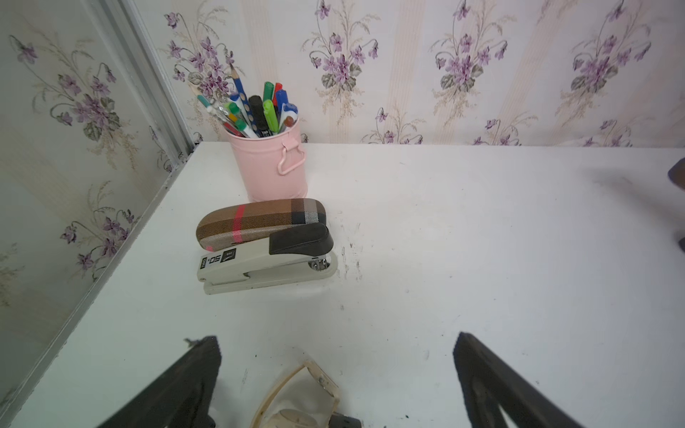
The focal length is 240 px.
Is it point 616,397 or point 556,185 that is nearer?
point 616,397

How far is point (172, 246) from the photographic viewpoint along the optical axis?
309mm

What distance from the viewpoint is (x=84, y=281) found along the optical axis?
31.8 centimetres

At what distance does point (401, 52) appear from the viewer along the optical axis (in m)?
0.397

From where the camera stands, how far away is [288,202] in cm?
31.6

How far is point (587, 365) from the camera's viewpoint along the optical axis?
224 millimetres

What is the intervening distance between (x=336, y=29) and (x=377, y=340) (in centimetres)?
41.4

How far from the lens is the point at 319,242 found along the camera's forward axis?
0.254 meters

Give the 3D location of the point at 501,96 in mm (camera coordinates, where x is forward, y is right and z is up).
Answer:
(441, 300, 198)

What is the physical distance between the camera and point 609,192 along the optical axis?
1.236 feet

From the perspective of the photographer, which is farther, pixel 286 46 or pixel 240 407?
pixel 286 46

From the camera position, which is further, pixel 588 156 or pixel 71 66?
pixel 588 156

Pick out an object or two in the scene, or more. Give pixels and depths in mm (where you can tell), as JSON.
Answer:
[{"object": "watch", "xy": [291, 416]}, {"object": "checked brown case", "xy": [259, 222], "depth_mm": 283}, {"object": "pink cup", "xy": [270, 166], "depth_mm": 292}, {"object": "gray stapler", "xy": [266, 263], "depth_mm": 254}]

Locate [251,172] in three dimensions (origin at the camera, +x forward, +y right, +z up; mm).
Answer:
(301, -109, 46)

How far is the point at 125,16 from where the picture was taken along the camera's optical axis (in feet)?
1.132

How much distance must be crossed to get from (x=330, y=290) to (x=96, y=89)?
1.347ft

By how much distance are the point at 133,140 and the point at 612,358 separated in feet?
2.168

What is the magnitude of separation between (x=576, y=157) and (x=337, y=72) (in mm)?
459
